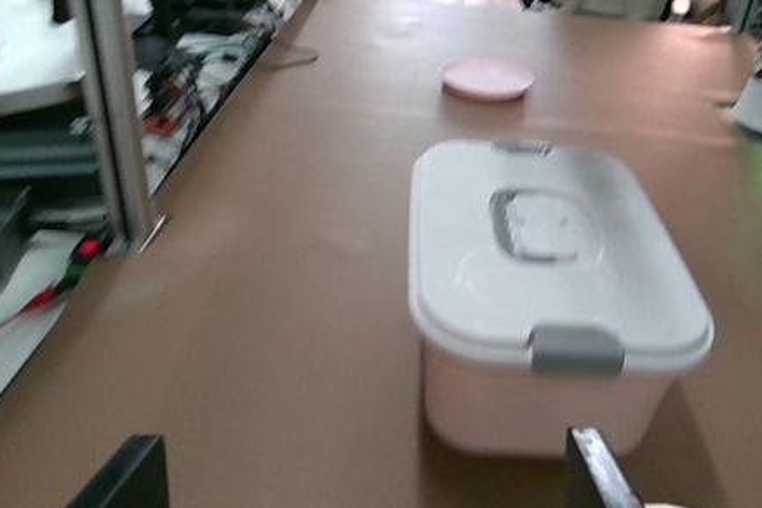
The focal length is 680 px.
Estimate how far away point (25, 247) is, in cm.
78.2
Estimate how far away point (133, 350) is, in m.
0.659
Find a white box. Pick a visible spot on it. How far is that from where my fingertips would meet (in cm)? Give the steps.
Where the fingertips would meet: pixel (370, 443), depth ≈ 16.4 cm
White box: pixel (559, 310), depth ≈ 50.7 cm
Forward = object depth - fingertip depth = 50.7 - 16.4 = 34.3 cm
Right of the fingertips ≈ 12.1 cm
Down from the fingertips ≈ 3.0 cm
Total distance = √(forward² + right² + down²) = √(34.3² + 12.1² + 3.0²) = 36.5 cm
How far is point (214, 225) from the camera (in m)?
0.854
